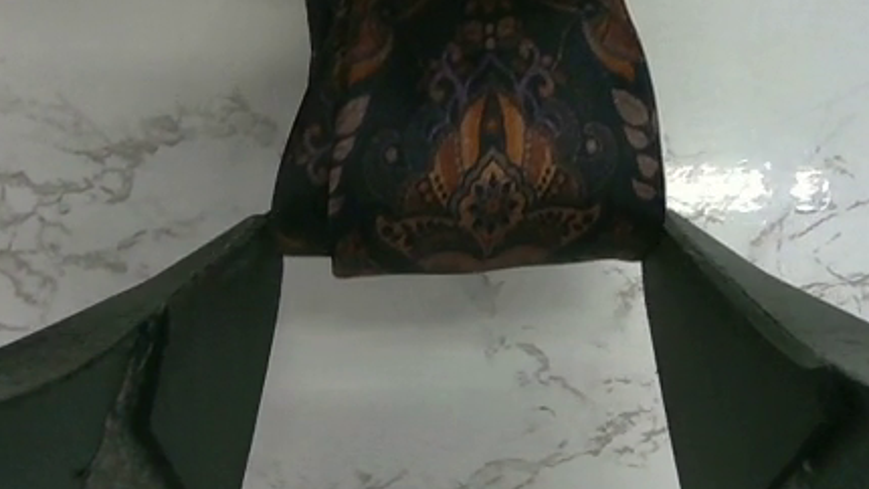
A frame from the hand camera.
Question: What's the distance from the claw tips to the fabric @ (477, 128)?
Answer: About 32 millimeters from the fabric @ (477, 128).

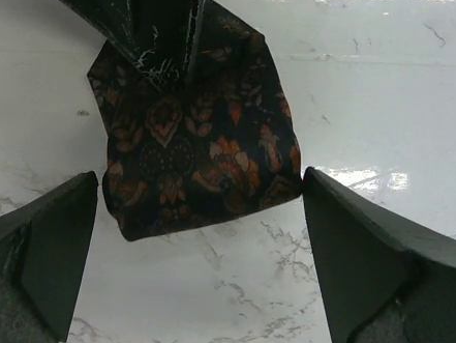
Question: What's the distance from the claw tips to the fabric @ (203, 154)?
Answer: About 23 millimeters from the fabric @ (203, 154).

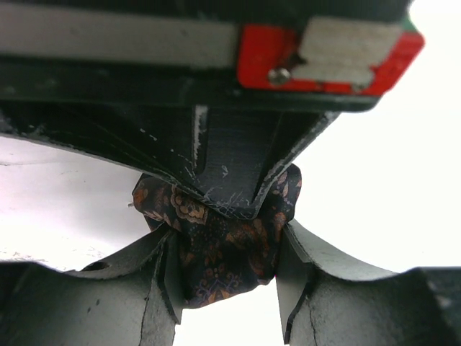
Question: What's the distance from the claw tips to the fabric @ (227, 255)?
Answer: About 42 millimeters from the fabric @ (227, 255).

